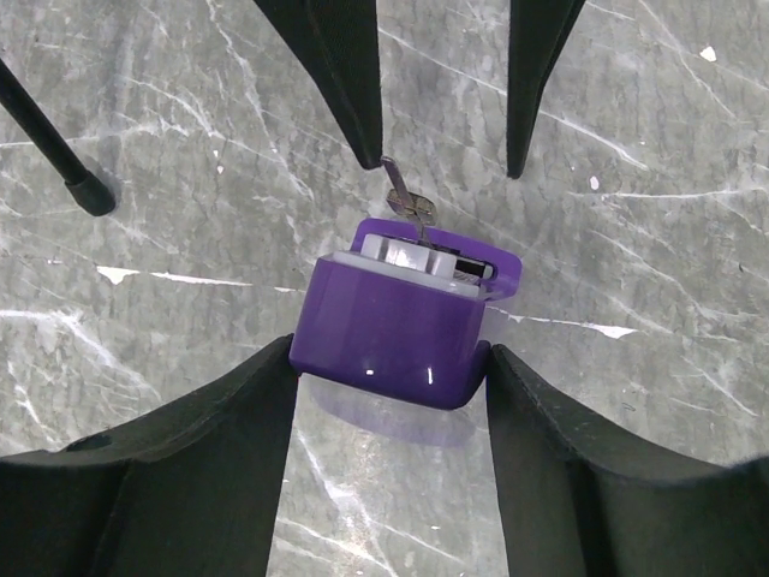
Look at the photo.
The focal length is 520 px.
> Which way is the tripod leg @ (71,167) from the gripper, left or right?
Left.
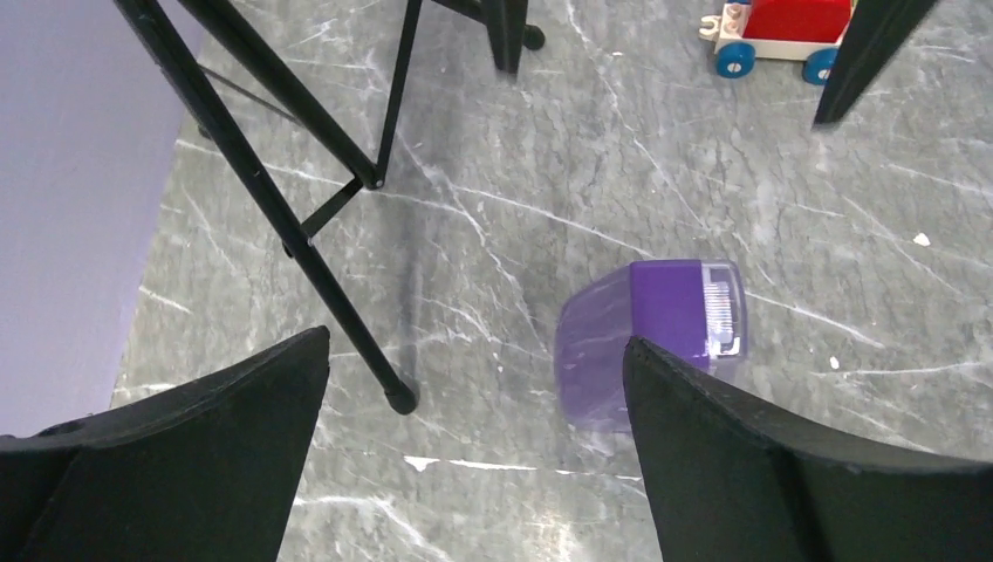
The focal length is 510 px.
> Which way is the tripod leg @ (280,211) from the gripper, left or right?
Left.
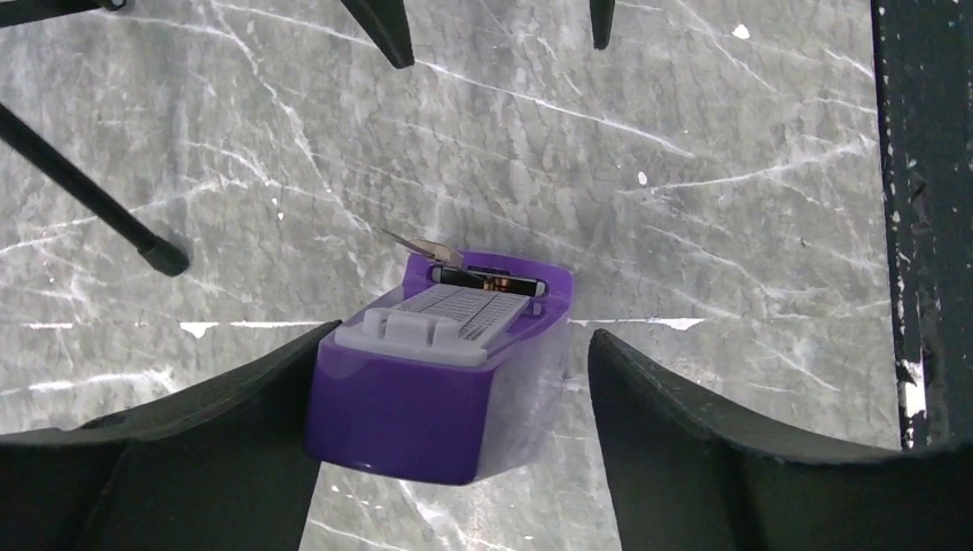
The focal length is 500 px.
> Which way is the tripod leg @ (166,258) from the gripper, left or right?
Left.
